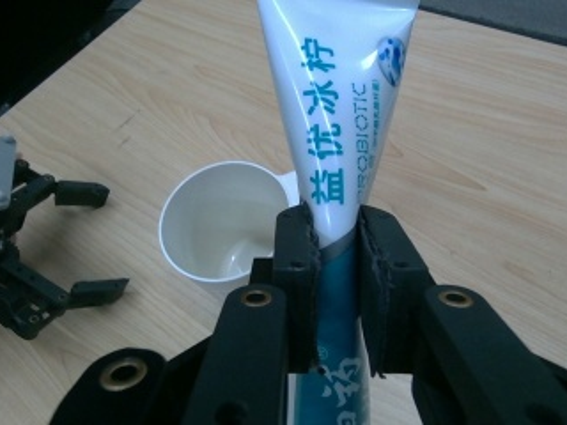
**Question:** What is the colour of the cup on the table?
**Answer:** The cup is white.

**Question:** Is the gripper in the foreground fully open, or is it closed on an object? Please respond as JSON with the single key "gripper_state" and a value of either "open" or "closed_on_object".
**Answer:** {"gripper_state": "closed_on_object"}

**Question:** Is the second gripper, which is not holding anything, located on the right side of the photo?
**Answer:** No, the second gripper is on the left side of the photo.

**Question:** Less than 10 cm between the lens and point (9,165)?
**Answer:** No.

